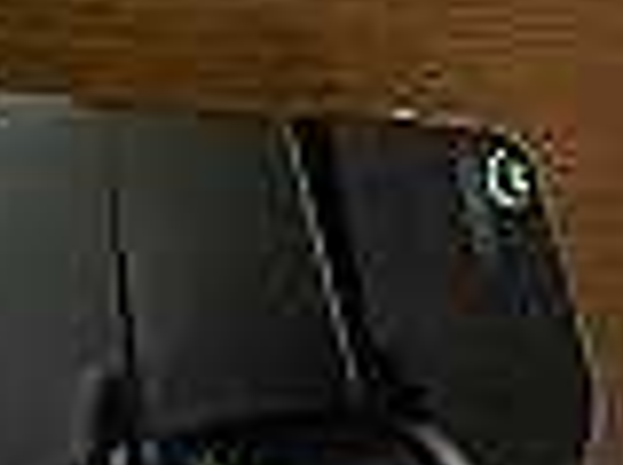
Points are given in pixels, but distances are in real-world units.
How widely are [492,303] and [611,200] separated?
540mm

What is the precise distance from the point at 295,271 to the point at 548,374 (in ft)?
0.805

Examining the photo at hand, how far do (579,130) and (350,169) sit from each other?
60.4 cm

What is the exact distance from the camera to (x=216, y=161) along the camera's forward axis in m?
0.586

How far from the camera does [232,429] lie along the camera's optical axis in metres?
0.502

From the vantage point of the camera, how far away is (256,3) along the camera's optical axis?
2.728 feet

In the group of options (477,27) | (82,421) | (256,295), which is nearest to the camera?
(82,421)

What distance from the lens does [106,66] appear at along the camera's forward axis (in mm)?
641

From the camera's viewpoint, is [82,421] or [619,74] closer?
[82,421]

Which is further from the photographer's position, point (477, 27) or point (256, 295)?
point (477, 27)

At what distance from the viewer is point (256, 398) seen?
527 mm

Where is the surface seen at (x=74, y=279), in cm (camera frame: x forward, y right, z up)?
(45.6, -15.5, -3.1)

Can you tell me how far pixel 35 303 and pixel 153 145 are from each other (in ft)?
0.573

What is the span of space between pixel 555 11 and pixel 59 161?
32.08 inches

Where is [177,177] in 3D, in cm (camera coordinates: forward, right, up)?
(56.0, -10.7, 4.4)

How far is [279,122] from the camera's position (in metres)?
0.638

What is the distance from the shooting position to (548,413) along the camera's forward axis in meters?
0.646

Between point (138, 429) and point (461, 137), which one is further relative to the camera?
point (461, 137)

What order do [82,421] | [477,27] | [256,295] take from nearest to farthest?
[82,421] < [256,295] < [477,27]

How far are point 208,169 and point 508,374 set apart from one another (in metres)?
0.302

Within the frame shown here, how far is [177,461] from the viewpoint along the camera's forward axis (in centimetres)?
41.8

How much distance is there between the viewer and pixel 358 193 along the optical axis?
58.9 centimetres

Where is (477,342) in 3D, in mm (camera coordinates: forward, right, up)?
(617, 133, -90)
